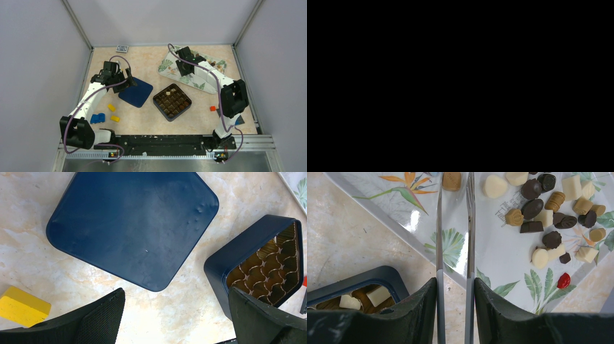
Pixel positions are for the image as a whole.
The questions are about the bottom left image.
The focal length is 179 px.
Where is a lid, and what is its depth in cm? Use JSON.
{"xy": [131, 224], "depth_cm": 23.9}
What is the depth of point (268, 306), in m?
0.100
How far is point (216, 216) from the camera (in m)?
0.303
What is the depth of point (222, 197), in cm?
29.4
